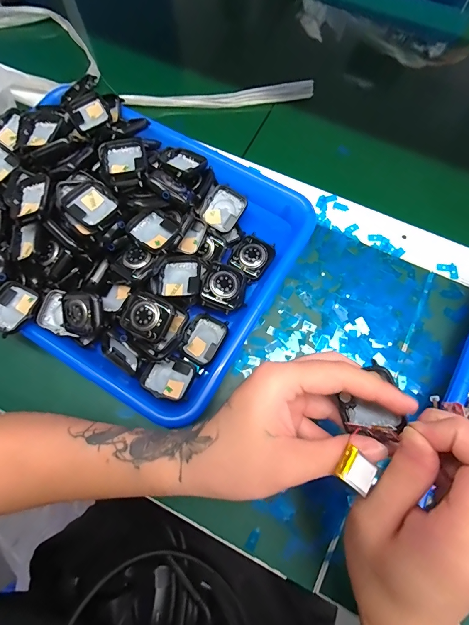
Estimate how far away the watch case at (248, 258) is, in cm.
31.9
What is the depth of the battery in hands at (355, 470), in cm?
18.0
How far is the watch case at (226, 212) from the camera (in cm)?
32.7
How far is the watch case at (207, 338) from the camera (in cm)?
30.0
